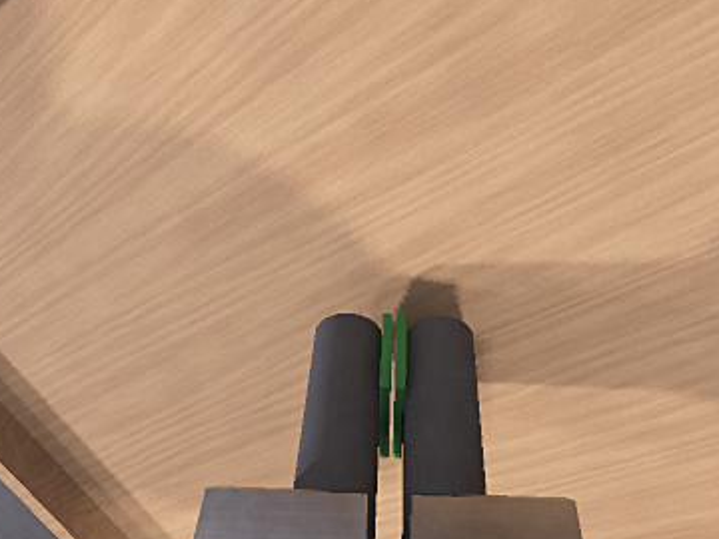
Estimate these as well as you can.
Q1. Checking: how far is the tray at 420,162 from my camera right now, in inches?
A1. About 5 in from the camera.

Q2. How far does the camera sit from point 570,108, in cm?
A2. About 11 cm from the camera.

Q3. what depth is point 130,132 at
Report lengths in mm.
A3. Looks like 141 mm.

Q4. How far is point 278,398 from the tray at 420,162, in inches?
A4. It comes to 3 in.

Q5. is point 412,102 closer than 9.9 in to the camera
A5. Yes

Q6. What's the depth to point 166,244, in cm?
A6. Maybe 15 cm.

